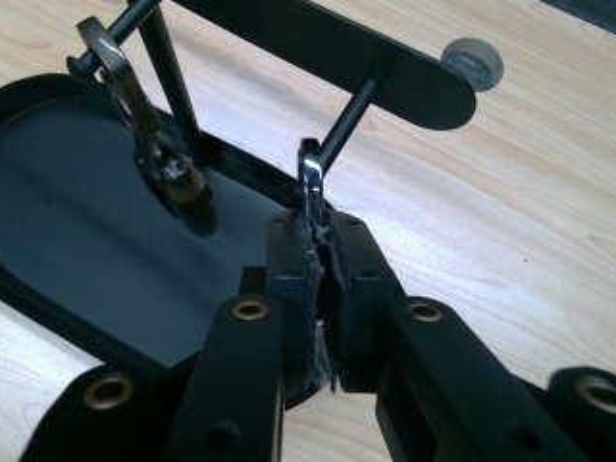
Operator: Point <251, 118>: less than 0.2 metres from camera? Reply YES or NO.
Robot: NO
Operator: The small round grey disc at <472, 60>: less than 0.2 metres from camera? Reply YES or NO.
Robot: NO
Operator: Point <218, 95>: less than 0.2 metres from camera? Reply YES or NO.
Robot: NO
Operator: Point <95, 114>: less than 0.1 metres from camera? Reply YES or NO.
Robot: NO
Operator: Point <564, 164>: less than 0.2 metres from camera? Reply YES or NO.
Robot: NO
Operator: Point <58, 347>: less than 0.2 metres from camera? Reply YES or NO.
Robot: NO
